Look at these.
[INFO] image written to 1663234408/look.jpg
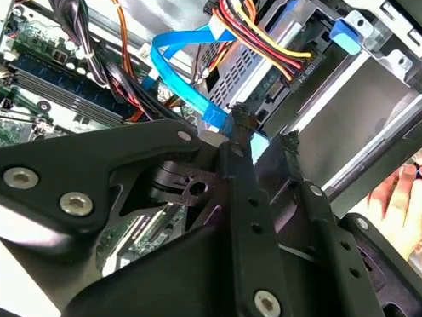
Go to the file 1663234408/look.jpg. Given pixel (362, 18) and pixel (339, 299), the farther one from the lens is pixel (362, 18).
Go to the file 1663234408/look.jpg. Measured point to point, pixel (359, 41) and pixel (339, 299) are 6 inches apart.
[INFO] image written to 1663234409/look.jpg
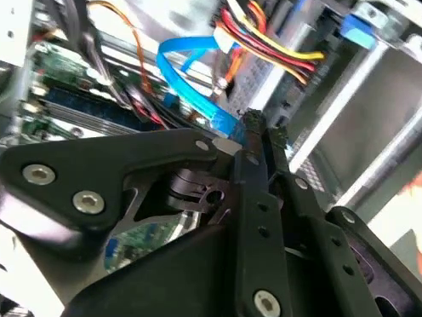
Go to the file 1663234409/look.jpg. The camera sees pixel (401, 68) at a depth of 9 inches.
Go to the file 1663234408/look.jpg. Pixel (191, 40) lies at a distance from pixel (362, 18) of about 4 inches.
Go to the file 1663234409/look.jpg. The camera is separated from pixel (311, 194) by 5 inches.
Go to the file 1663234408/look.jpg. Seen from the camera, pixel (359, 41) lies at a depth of 7 inches.
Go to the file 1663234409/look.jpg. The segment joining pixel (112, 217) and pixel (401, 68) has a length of 9 inches.
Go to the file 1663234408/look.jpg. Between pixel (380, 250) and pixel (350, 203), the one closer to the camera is pixel (380, 250).
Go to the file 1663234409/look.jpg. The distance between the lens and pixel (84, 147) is 3 inches.
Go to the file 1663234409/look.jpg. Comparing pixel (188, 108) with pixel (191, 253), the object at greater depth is pixel (188, 108).
